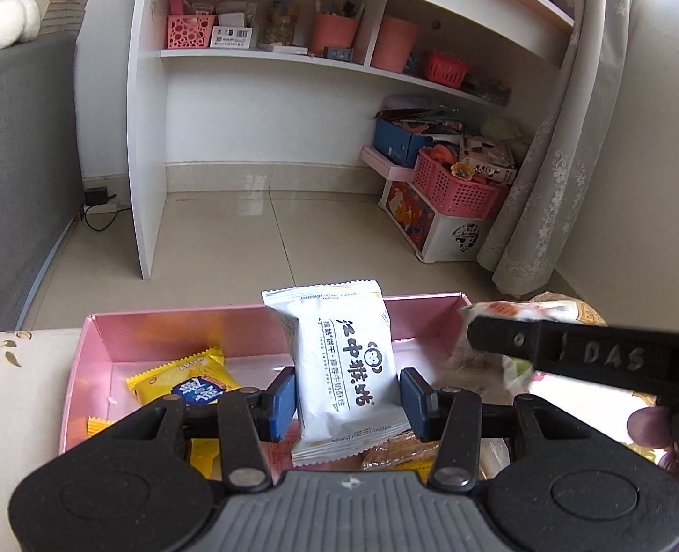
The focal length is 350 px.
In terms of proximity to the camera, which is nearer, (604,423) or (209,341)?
(209,341)

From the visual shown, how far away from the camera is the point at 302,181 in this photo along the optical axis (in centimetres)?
109.8

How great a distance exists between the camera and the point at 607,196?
678 mm

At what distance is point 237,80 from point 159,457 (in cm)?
98.6

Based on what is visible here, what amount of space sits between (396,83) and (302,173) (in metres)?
0.42

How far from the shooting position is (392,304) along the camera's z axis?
0.23 metres

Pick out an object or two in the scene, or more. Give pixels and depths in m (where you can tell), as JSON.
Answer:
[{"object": "shallow pink cardboard box", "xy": [118, 346], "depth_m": 0.179}, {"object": "glossy yellow wrapped snack", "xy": [188, 383]}]

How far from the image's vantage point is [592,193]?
718 millimetres

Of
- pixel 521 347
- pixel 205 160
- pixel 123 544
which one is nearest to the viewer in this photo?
pixel 123 544

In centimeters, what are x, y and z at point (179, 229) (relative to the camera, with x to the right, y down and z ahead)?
(-41.6, -12.6, 83.9)

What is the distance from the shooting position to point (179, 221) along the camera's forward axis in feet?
2.84

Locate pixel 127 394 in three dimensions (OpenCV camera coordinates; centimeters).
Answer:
(-13.0, 7.0, 17.4)

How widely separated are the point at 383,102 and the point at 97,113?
32.98 inches

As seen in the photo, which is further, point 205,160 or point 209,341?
point 205,160

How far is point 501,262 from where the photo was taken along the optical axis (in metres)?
0.80

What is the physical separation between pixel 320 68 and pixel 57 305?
0.89 m

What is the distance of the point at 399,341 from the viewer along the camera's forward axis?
0.25m

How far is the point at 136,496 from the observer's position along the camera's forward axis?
0.05 meters
